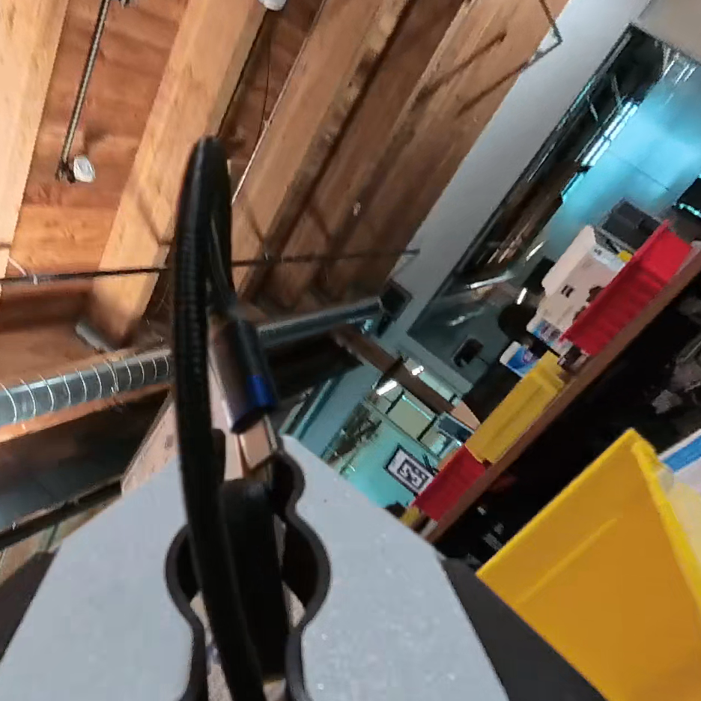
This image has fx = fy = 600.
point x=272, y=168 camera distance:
4.91 m
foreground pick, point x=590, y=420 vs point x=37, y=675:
point x=37, y=675
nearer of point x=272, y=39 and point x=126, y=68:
point x=126, y=68
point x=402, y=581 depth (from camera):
0.09 m
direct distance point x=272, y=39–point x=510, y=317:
2.37 m
